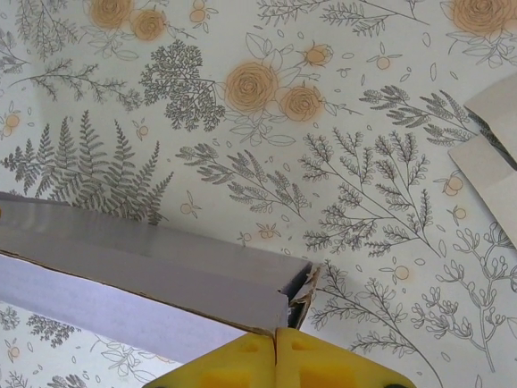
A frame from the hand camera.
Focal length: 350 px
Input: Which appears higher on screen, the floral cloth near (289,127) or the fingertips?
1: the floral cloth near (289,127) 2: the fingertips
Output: 1
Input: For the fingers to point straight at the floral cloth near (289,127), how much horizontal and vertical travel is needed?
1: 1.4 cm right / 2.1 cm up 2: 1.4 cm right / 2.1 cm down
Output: 1
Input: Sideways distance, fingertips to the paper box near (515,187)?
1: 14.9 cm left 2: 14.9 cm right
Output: 2
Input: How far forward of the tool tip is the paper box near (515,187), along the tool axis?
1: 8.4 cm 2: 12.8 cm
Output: 2
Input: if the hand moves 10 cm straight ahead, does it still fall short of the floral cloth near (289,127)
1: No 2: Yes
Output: 2
